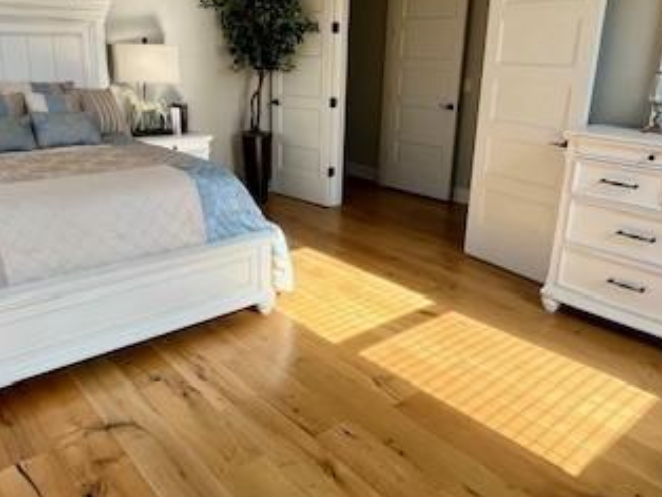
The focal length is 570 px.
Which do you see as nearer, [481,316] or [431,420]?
[431,420]

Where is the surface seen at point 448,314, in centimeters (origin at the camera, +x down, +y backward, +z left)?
(33, -296, -60)

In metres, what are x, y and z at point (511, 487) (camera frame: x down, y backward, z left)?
(0.74, -1.83, -0.56)

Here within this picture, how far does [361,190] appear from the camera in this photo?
555cm

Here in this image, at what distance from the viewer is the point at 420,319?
290 centimetres

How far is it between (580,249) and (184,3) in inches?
134

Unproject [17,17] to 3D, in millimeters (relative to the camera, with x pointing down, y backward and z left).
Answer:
(-1478, -3467, 1999)

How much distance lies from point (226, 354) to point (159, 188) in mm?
779

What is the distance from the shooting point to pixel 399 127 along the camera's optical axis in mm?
5500

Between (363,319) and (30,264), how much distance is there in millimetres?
1534

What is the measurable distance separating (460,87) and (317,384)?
138 inches

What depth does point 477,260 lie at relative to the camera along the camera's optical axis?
3733 mm

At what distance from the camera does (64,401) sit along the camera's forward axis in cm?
215

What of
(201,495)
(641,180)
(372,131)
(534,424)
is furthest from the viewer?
(372,131)

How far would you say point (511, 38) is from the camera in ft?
10.6

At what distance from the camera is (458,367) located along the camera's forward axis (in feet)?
8.12

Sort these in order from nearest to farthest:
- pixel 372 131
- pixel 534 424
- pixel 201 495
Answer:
pixel 201 495
pixel 534 424
pixel 372 131

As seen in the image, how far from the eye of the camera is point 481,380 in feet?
7.84

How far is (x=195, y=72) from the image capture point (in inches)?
179

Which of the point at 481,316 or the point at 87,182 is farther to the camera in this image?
the point at 481,316

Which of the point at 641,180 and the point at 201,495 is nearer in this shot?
the point at 201,495

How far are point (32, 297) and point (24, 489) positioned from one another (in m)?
0.66

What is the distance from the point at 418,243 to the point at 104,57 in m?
2.59
